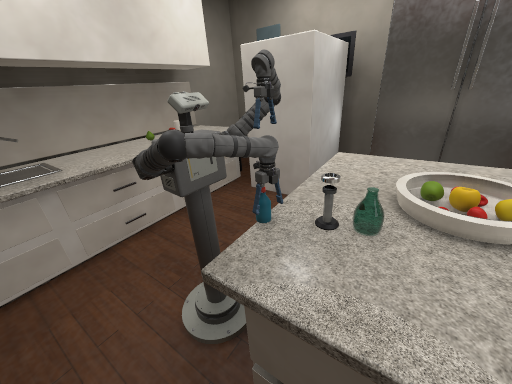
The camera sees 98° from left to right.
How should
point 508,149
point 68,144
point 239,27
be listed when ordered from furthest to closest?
point 239,27 → point 68,144 → point 508,149

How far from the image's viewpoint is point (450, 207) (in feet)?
3.280

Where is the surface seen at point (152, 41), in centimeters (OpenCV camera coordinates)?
(-121.1, -176.1, 261.4)

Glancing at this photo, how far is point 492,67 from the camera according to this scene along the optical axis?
2039mm

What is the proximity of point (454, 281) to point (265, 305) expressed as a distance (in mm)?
563

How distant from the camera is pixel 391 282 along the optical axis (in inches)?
26.38

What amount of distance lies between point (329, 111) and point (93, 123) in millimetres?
3173

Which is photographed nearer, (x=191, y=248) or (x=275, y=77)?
(x=275, y=77)

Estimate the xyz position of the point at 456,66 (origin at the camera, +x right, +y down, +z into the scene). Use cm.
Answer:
(194.3, -121.6, 216.4)

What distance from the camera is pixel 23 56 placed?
1.814m

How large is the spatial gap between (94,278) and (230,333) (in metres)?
1.453

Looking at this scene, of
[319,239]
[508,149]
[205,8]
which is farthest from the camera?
[205,8]

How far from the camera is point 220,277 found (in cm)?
73.0

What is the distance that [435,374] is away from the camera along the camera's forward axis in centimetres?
45.8

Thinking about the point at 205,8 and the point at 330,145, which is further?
the point at 205,8

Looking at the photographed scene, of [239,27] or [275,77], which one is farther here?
[239,27]

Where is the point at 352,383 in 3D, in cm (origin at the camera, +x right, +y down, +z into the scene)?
(28.0, 55.5, 64.7)

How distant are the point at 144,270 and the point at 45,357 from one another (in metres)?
0.804

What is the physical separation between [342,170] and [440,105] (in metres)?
1.742

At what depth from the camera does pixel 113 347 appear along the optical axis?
148.5 centimetres

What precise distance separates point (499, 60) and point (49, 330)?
4298mm

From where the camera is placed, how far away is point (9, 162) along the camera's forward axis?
2.343m

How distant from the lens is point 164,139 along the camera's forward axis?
26.02 inches
